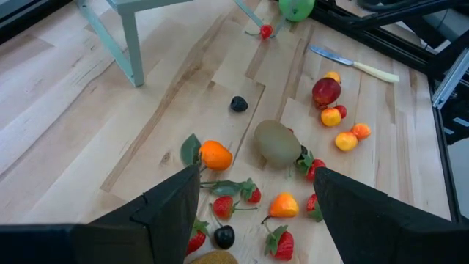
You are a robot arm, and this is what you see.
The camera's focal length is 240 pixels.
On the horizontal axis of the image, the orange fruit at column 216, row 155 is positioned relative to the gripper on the left.
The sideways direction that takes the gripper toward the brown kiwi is right.
